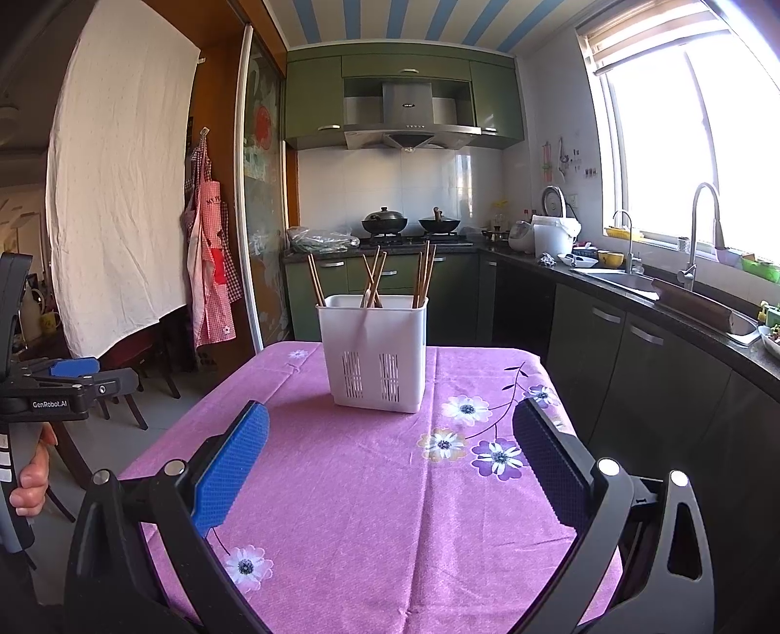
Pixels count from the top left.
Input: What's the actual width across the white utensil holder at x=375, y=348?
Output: 0.141 m wide.
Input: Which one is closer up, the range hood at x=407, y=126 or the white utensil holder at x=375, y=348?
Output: The nearer one is the white utensil holder.
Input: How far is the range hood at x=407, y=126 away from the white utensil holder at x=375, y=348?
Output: Roughly 1.893 m.
